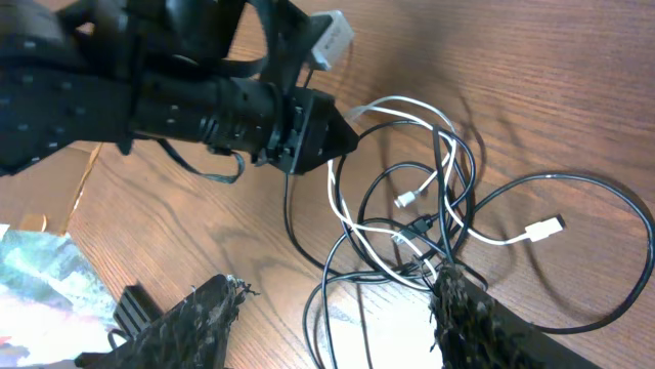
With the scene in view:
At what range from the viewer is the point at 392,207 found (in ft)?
1.219

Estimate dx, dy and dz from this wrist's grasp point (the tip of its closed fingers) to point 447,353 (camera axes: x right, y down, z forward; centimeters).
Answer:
(3.3, 1.1, -0.6)

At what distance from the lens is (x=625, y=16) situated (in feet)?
0.961

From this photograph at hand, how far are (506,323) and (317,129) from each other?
0.201 metres

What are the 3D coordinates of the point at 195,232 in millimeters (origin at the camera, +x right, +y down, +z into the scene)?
(-210, 80, 542)

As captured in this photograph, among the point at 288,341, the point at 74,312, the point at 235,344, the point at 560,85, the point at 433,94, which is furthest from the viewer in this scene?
the point at 74,312

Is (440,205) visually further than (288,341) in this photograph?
No

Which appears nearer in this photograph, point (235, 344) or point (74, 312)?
point (235, 344)

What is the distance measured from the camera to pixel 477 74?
0.352 meters

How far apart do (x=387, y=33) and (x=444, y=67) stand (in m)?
0.096

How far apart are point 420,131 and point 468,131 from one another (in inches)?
2.01

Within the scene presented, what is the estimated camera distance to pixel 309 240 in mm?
421

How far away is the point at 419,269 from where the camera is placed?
1.126 feet

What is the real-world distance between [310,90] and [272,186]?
248mm

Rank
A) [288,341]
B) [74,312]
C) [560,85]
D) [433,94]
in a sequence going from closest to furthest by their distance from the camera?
1. [560,85]
2. [433,94]
3. [288,341]
4. [74,312]

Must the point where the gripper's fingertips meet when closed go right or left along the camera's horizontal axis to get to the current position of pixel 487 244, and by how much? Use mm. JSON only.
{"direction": "right", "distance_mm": 155}

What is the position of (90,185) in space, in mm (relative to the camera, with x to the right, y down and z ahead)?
(-553, 5, 779)

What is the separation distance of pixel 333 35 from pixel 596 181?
0.252 m

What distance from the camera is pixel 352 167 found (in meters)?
0.410

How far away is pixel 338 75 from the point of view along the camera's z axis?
45.2 cm

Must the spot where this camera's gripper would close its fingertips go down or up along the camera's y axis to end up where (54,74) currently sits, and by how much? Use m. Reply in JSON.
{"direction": "up", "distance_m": 0.083}

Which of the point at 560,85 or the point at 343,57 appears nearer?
the point at 560,85

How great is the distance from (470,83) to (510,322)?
341 mm

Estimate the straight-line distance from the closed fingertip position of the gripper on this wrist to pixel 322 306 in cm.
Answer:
31.8

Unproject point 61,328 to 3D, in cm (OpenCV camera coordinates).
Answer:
(-71.9, 39.8, 90.1)

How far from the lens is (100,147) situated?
2.601 ft

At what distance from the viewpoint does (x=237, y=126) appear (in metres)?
0.231
